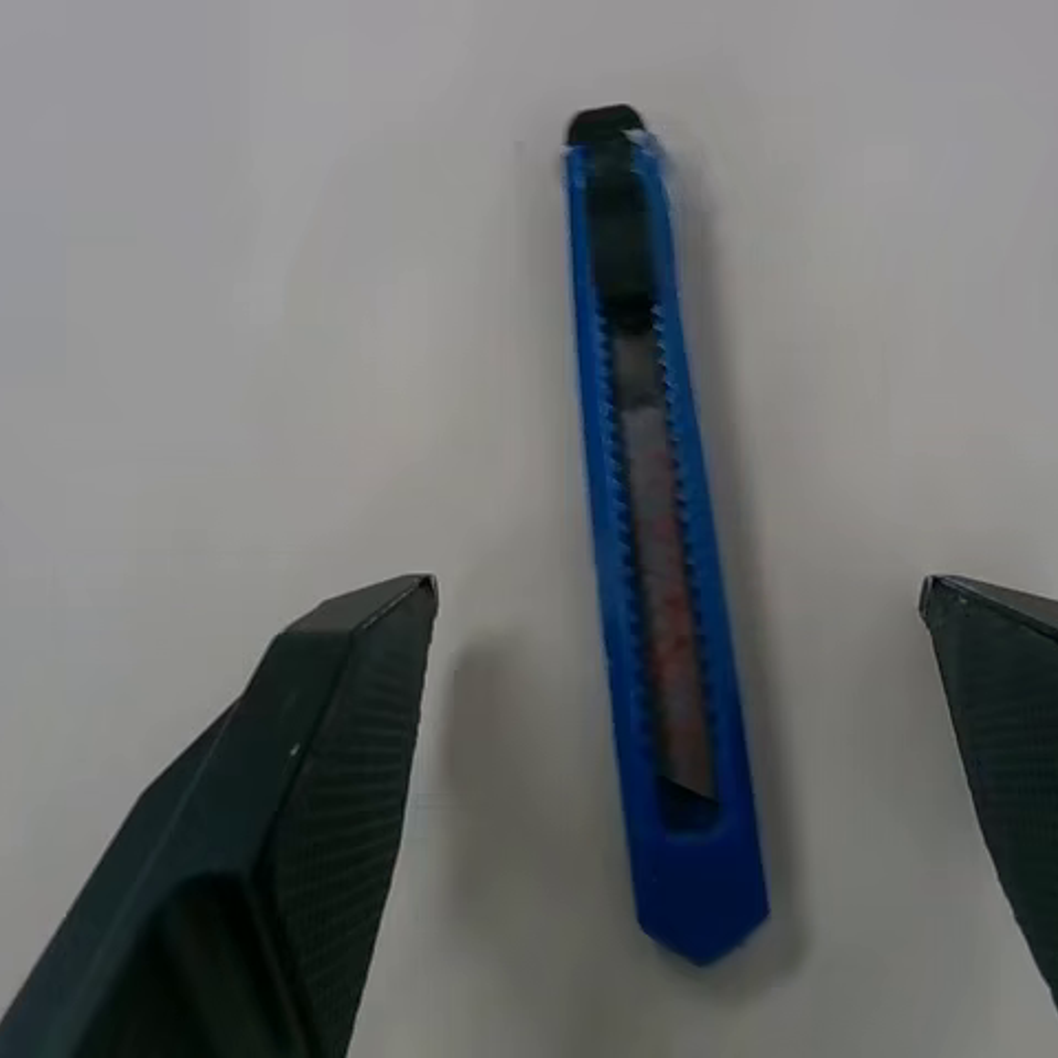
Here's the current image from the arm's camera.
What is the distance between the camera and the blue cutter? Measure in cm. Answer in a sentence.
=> The blue cutter sits 10.0 centimeters from the camera.
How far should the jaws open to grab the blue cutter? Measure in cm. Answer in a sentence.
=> The width across the blue cutter works out to 1.5 centimeters.
